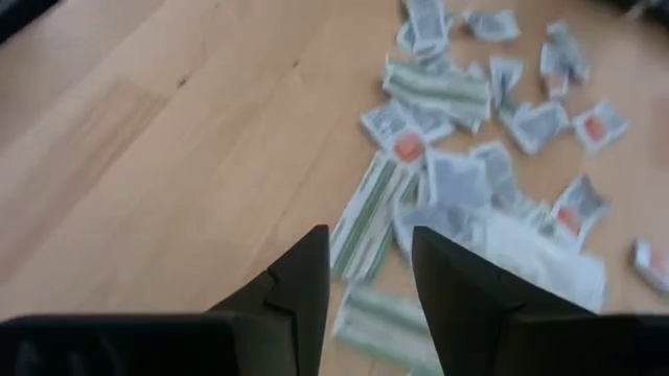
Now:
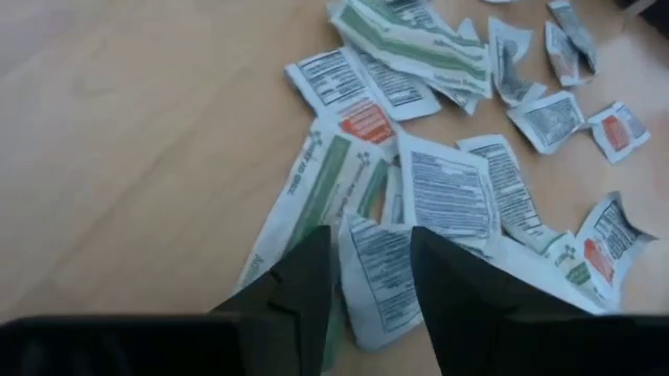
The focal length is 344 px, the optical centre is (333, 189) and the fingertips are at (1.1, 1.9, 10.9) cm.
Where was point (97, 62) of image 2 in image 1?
[266, 133]
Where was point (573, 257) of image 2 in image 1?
[545, 218]
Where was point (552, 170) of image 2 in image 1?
[538, 161]
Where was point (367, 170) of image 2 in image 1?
[407, 176]
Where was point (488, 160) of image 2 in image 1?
[486, 161]
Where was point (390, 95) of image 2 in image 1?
[422, 125]
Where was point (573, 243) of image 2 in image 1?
[547, 210]
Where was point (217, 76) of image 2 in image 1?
[324, 130]
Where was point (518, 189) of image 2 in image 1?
[509, 177]
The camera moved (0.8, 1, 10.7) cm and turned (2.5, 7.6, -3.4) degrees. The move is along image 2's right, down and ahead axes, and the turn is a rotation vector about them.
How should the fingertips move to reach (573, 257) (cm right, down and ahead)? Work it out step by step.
Same point in image 1: (545, 218)
Lens distortion: small
Without the rotation = (545, 218) rotated by (-2.5, -7.6, 3.4) degrees = (485, 241)
Shift in x = 485 - 573 = -88 px
Pixels from centre = 485 - 333 = 152 px
Depth = (focal length · move right - pixels from centre · move ahead) / shift = (344 · 0.8 - 152 · 10.7) / (-88) = (275.2 - 1626.4) / (-88) = -1351.2 / (-88) = 15.4 cm
Right of the camera ≈ 10.9 cm
Down from the camera ≈ 3.1 cm
Offset = (right, down, depth) - fingertips = (10.9, 3.1, 15.4) - (1.1, 1.9, 10.9) = (9.8, 1.2, 4.5) cm
Between the fingers? no
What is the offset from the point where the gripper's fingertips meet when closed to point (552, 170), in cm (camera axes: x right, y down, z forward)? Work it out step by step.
Same point in image 1: (538, 161)
Lens distortion: small
Without the rotation = (538, 161) rotated by (-2.5, -7.6, 3.4) degrees = (481, 187)
Shift in x = 481 - 552 = -71 px
Pixels from centre = 481 - 333 = 148 px
Depth = (focal length · move right - pixels from centre · move ahead) / shift = (344 · 0.8 - 148 · 10.7) / (-71) = (275.2 - 1583.6) / (-71) = -1308.4 / (-71) = 18.4 cm
Right of the camera ≈ 11.9 cm
Down from the camera ≈ -1.0 cm
Offset = (right, down, depth) - fingertips = (11.9, -1.0, 18.4) - (1.1, 1.9, 10.9) = (10.8, -2.9, 7.5) cm
Between the fingers? no
